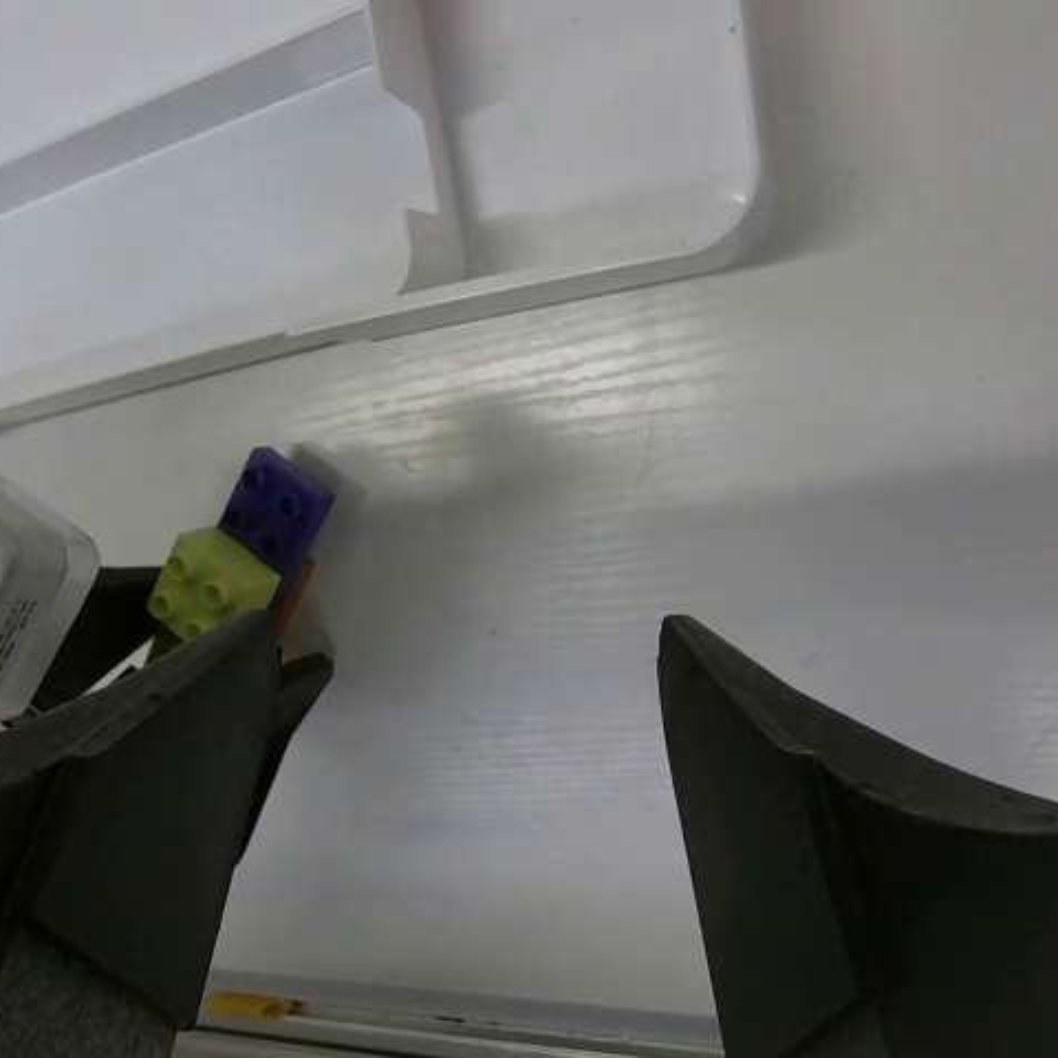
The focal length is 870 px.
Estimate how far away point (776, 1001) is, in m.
0.086
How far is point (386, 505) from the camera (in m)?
0.294
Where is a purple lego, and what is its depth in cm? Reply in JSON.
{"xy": [281, 505], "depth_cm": 28.6}
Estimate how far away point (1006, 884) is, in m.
0.047
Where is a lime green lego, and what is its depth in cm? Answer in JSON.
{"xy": [210, 583], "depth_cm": 27.7}
